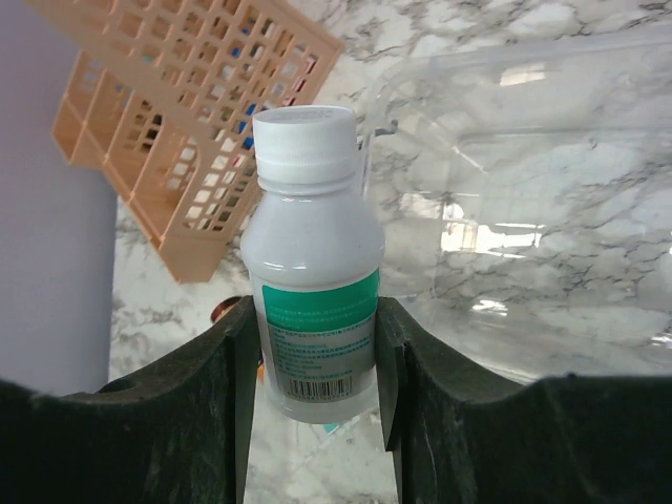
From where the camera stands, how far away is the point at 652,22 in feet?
0.891

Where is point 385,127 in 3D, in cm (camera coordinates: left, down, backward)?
(-3.0, -8.0, -26.3)

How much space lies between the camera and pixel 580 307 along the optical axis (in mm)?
290

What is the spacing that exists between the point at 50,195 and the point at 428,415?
69.7cm

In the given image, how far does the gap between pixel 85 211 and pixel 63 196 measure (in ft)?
0.123

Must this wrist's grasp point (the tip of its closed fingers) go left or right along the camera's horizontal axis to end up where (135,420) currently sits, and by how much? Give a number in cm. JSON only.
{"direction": "left", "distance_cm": 1.9}

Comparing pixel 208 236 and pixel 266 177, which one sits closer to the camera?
pixel 266 177

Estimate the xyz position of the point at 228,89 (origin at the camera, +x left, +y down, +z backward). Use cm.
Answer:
(9.6, -14.3, -35.9)

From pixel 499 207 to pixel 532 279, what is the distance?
61 mm

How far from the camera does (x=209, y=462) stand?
0.272ft

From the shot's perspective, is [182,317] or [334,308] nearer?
[334,308]

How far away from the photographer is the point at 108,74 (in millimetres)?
515

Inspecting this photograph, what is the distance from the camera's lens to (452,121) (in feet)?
1.142

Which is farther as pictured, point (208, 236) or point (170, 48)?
point (208, 236)

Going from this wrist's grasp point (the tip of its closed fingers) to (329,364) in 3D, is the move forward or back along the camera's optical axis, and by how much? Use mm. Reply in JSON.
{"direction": "back", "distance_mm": 21}

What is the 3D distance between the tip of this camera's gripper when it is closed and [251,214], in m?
0.347

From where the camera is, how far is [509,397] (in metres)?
0.042

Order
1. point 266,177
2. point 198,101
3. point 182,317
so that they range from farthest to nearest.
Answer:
1. point 182,317
2. point 198,101
3. point 266,177

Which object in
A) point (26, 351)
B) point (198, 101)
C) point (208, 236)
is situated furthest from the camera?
point (26, 351)

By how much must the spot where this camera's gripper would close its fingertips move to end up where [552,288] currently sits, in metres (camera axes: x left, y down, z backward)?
(-0.164, 0.007, -0.151)

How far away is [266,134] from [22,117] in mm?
644

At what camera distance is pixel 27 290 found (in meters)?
0.586

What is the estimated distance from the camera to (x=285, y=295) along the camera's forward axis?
0.118 meters

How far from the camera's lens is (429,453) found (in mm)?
72

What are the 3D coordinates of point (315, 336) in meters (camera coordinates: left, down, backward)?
(0.007, 0.025, -0.123)

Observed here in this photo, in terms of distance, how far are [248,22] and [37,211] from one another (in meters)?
0.459
